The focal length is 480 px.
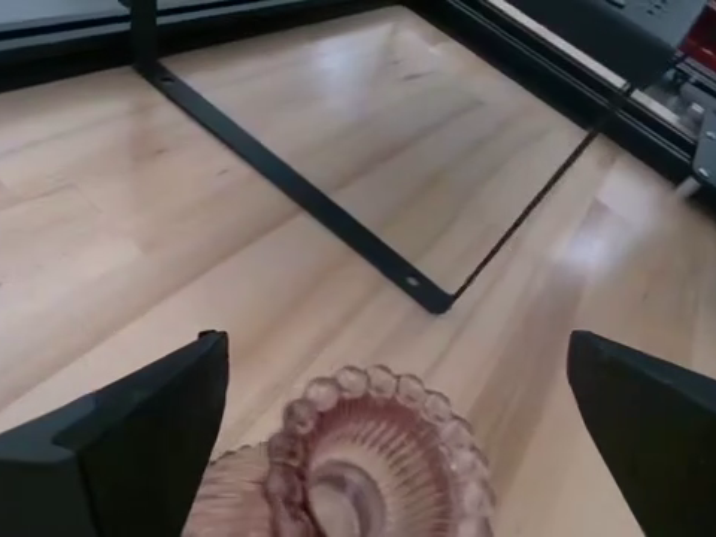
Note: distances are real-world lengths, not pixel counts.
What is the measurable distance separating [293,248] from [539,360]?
0.129 metres

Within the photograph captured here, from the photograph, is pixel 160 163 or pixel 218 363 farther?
pixel 160 163

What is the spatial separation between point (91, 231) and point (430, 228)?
16.3 cm

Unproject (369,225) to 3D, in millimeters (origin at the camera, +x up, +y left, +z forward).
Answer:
(22, -6, 249)

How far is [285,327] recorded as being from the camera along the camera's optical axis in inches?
7.63

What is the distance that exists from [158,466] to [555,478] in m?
0.170

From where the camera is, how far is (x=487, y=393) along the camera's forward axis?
20.8cm

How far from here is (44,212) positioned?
0.189 meters

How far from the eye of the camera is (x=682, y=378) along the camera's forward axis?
0.261 feet

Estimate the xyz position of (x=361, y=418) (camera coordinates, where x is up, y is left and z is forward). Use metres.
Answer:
(-0.025, -0.001, 0.081)

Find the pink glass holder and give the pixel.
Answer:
(354, 466)

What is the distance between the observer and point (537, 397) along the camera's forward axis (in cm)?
21.6

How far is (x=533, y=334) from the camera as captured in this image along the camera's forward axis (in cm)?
24.1

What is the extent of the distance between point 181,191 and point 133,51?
0.329 ft

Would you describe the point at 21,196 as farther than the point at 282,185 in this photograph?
No

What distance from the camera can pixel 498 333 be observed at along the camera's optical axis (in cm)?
23.3

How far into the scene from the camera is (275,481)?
0.257 feet

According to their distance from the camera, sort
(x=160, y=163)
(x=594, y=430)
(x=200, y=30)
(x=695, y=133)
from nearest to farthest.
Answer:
(x=594, y=430) < (x=160, y=163) < (x=200, y=30) < (x=695, y=133)
